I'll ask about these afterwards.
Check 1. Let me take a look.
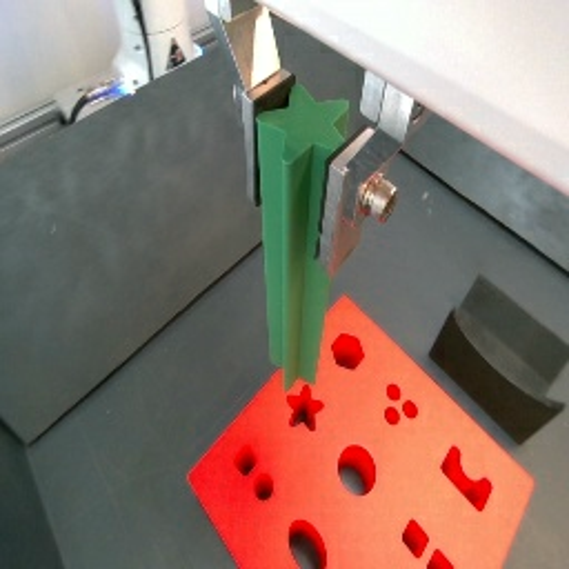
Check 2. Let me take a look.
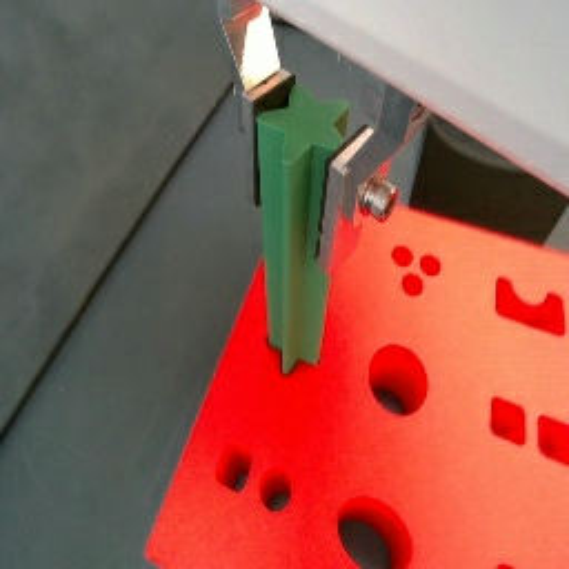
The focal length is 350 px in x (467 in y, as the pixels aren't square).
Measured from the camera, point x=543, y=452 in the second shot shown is 20.4 centimeters away.
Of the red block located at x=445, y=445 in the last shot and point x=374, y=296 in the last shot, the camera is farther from point x=374, y=296 in the last shot.
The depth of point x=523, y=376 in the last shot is 20.5 centimeters.
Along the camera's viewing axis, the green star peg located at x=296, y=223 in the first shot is 14.2 centimeters out.
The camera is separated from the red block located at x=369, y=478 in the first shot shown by 33.3 centimeters.
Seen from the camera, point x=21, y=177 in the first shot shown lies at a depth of 34.9 centimeters.
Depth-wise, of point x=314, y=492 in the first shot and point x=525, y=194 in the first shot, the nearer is point x=314, y=492 in the first shot.
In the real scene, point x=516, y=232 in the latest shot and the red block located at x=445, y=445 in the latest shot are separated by 19.5 centimeters, point to point.
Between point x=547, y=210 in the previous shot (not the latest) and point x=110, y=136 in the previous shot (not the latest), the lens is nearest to point x=110, y=136 in the previous shot (not the latest).
